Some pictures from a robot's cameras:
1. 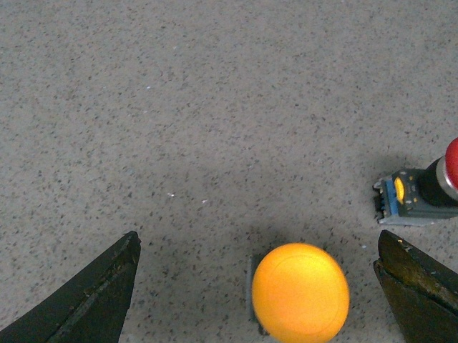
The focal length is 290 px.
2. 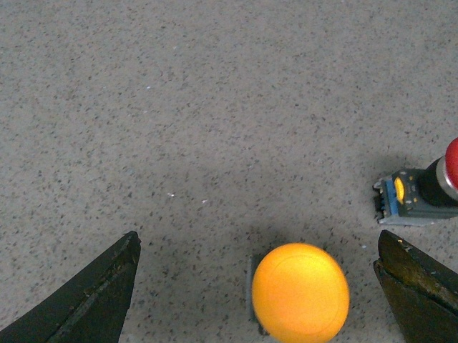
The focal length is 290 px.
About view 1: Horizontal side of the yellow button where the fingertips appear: left
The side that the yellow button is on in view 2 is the right.
